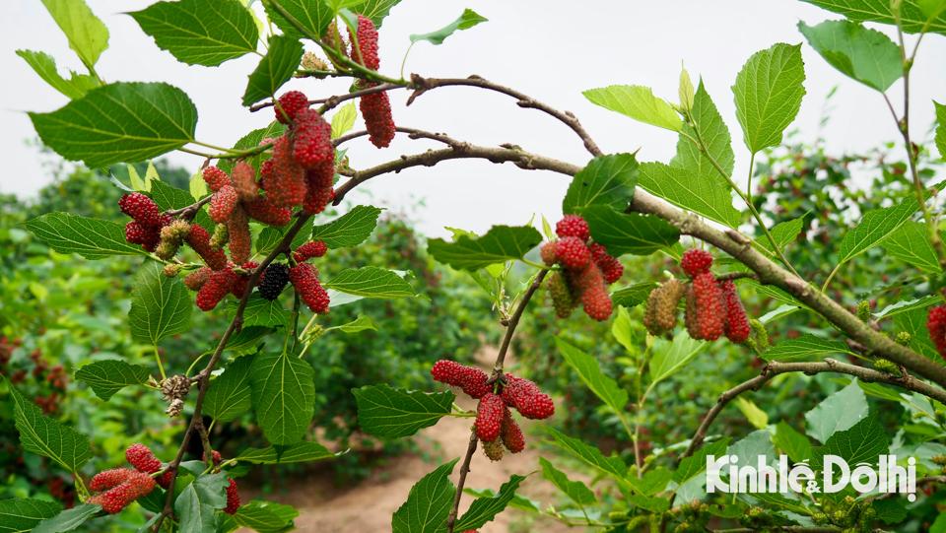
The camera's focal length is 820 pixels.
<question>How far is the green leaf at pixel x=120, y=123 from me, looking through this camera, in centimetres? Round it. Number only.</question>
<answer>31</answer>
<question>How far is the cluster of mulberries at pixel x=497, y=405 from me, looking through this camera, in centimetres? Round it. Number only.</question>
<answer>38</answer>
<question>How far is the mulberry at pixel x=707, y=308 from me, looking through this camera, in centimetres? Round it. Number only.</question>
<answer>32</answer>
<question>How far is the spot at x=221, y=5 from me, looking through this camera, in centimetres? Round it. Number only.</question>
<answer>32</answer>
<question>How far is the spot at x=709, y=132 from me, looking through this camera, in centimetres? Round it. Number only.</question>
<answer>40</answer>
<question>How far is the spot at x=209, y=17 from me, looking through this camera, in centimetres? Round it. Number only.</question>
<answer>32</answer>
